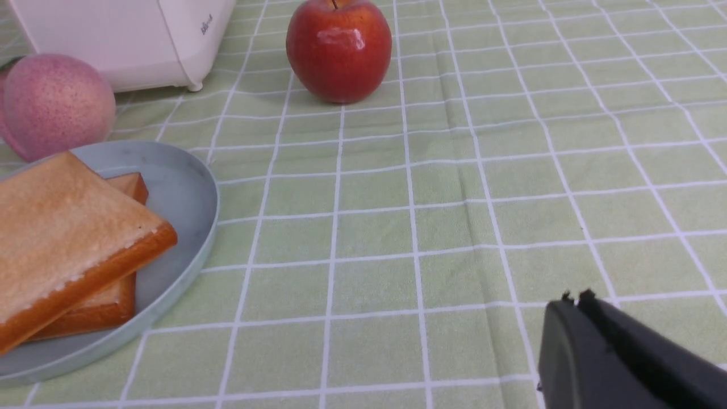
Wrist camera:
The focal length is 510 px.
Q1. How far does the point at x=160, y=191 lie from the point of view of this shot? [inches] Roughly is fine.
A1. roughly 14 inches

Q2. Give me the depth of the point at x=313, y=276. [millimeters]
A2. roughly 283 millimeters

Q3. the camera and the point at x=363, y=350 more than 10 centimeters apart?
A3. yep

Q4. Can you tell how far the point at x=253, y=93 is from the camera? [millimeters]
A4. roughly 436 millimeters

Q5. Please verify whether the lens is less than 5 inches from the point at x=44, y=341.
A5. nope

